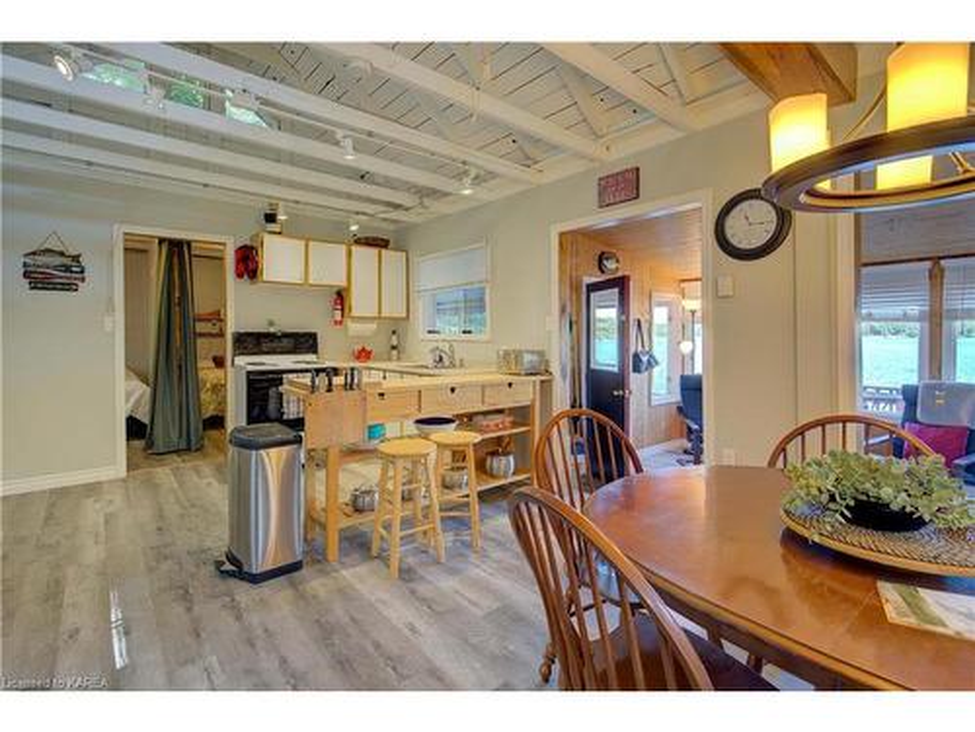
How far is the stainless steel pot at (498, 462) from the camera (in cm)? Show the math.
Endpoints: (484, 464), (515, 464)
True size: about 23.4 cm
Size in the image = 515 - 484 = 31 px
Focal length: about 490 px
Depth = focal length * true size / size in the image = 490 * 23.4 / 31 = 369.9 cm
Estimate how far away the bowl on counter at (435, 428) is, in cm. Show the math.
Endpoints: (414, 429), (456, 421)
True size: about 28.9 cm
Size in the image = sqrt((456 - 414)^2 + (429 - 421)^2) = 43 px
Depth = focal length * true size / size in the image = 490 * 28.9 / 43 = 329.3 cm
